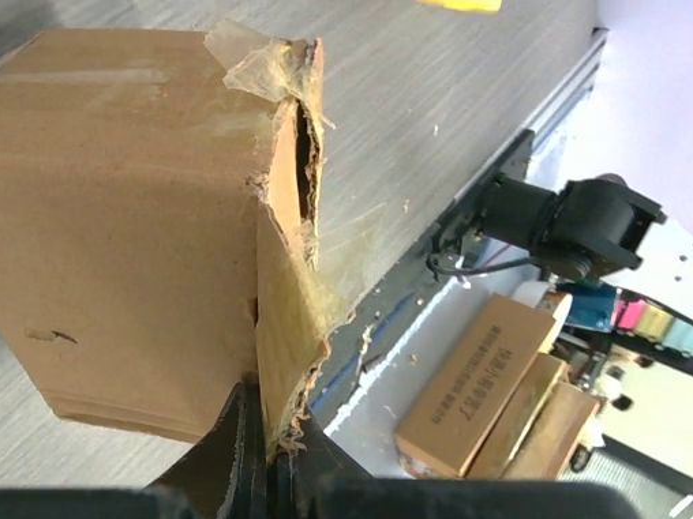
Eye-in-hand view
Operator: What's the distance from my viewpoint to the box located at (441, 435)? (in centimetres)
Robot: Approx. 66.2 cm
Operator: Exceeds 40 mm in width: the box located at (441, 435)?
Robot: Yes
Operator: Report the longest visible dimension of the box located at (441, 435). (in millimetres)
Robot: Approx. 260 mm
